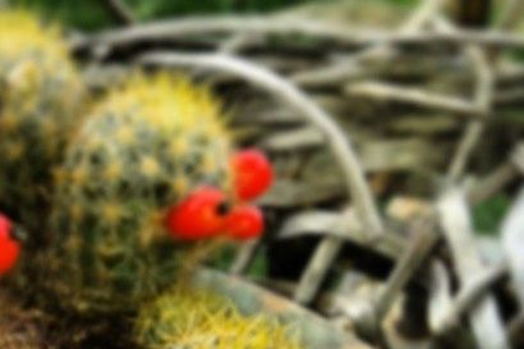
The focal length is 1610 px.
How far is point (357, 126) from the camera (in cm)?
29.8
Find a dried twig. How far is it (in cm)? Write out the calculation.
Location: (300, 106)
Endpoints: (159, 52), (383, 227)
Size in pixels = sqrt((383 - 159)^2 + (227 - 52)^2) = 284 px
Physical size ≈ 4.3 cm
Distance from the camera = focal length * physical size / size in pixels = 1610 * 4.3 / 284 = 24.4 cm
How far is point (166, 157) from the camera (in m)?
0.213
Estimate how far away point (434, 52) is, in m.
0.318
